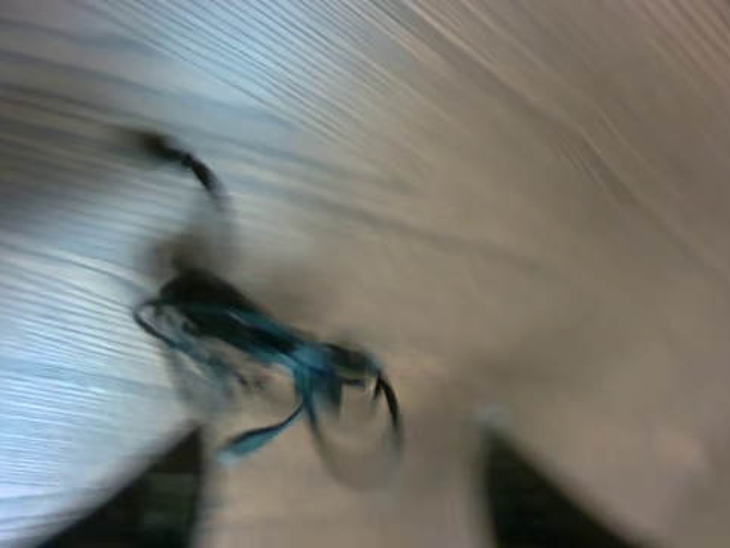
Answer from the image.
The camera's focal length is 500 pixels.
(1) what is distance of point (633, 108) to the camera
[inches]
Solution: Around 16 inches.
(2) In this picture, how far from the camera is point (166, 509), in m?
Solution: Around 0.08 metres.
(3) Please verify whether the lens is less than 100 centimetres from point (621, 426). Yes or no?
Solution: Yes.
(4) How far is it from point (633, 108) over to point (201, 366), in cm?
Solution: Around 40 centimetres.
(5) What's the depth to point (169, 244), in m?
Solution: Around 0.29 metres.
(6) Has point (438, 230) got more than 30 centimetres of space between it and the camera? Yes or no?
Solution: Yes.
